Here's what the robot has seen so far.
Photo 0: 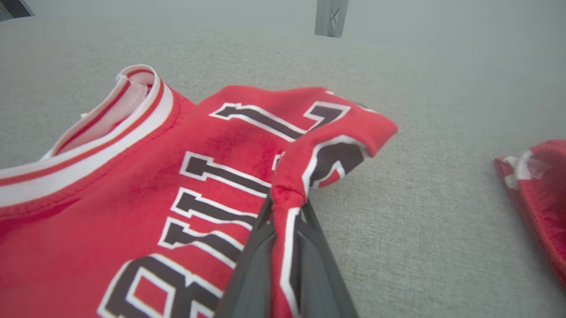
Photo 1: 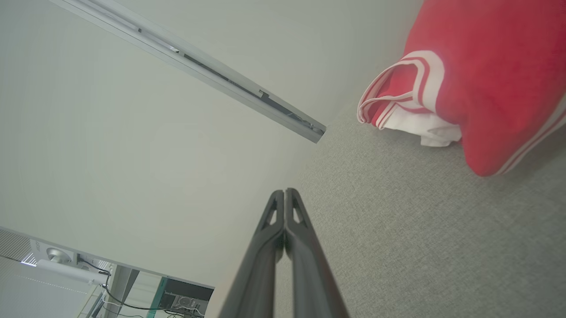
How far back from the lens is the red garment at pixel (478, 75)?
5.7 inches

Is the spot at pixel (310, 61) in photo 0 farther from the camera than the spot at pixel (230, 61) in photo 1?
no

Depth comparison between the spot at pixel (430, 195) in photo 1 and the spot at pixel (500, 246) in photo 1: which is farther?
the spot at pixel (430, 195) in photo 1

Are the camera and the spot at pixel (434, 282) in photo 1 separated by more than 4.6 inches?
yes

